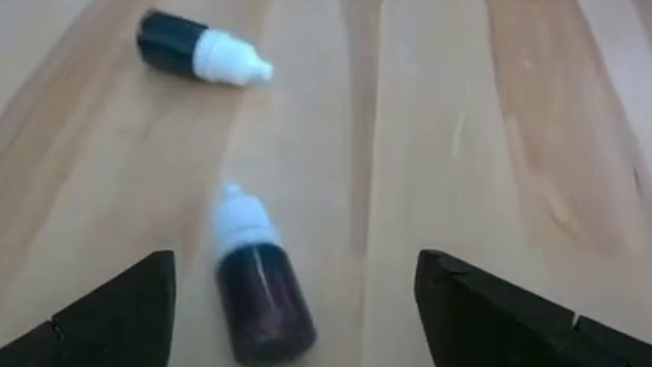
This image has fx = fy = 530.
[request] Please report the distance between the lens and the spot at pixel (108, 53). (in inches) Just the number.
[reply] 7.6
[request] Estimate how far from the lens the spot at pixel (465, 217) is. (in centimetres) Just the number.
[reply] 15.9
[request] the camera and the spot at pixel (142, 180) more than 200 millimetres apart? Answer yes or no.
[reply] no
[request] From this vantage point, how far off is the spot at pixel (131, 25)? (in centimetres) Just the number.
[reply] 20.8
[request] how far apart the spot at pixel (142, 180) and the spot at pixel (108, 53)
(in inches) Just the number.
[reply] 2.7
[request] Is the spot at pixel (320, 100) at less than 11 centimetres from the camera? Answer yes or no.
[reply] no
